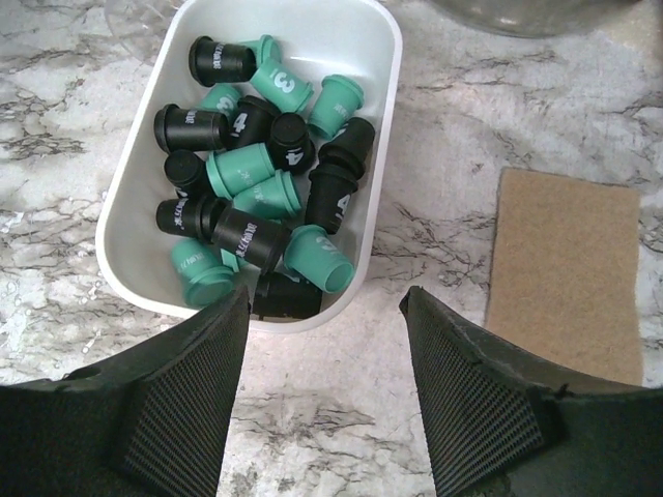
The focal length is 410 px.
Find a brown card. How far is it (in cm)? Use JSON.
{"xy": [565, 258], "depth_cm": 28.6}
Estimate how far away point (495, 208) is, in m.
0.307
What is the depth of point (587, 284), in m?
0.280
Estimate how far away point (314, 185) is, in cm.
28.5
